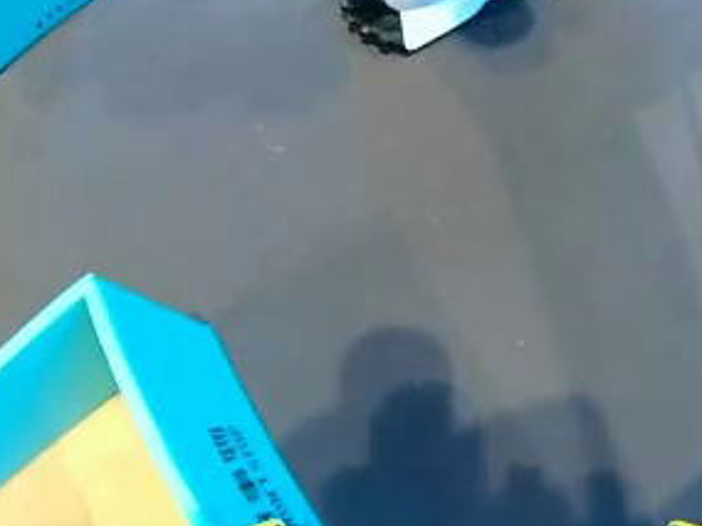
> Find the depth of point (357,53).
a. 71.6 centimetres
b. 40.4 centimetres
b
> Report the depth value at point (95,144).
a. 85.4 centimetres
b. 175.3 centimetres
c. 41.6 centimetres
c
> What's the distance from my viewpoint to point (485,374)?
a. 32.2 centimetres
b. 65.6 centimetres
a
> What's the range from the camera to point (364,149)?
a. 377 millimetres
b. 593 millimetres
a
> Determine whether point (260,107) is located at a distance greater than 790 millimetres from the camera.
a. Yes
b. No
b
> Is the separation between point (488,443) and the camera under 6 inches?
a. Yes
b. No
b
